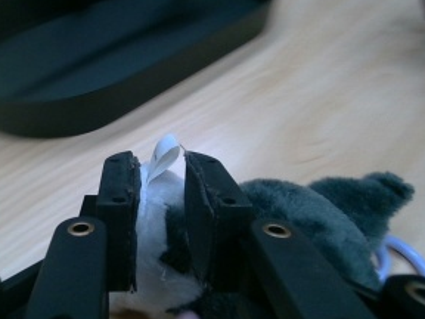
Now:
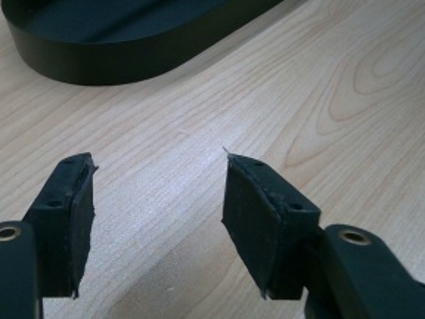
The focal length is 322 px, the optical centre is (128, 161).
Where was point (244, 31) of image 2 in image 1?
[189, 84]
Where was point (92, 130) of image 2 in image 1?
[15, 190]
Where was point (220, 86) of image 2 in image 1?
[154, 145]
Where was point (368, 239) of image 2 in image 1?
on the gripper
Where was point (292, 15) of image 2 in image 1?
[241, 68]
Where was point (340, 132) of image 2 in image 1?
hidden
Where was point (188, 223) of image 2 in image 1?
hidden
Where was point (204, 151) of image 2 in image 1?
hidden
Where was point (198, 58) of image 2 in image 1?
[138, 112]
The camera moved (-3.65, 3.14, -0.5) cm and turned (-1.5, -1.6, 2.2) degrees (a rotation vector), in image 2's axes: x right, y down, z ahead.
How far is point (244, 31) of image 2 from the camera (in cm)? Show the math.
Match in image 1: (189, 84)
Lens distortion: small
With the camera's turn undone = (189, 84) rotated by (1.5, 1.6, -2.2) degrees = (196, 72)
Shift in x = 196 - 244 = -48 px
Pixels from centre = 196 - 128 = 68 px
Depth = (focal length · move right - pixels from centre · move ahead) / shift = (322 · (-3.65) - 68 · (-0.5)) / (-48) = (-1175.3 - (-34)) / (-48) = -1141.3 / (-48) = 23.8 cm
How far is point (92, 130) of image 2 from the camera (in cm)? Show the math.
Match in image 1: (15, 190)
Lens distortion: small
With the camera's turn undone = (15, 190) rotated by (1.5, 1.6, -2.2) degrees = (26, 185)
Shift in x = 26 - 92 = -66 px
Pixels from centre = 26 - 128 = -102 px
Depth = (focal length · move right - pixels from centre · move ahead) / shift = (322 · (-3.65) - (-102) · (-0.5)) / (-66) = (-1175.3 - 51) / (-66) = -1226.3 / (-66) = 18.6 cm
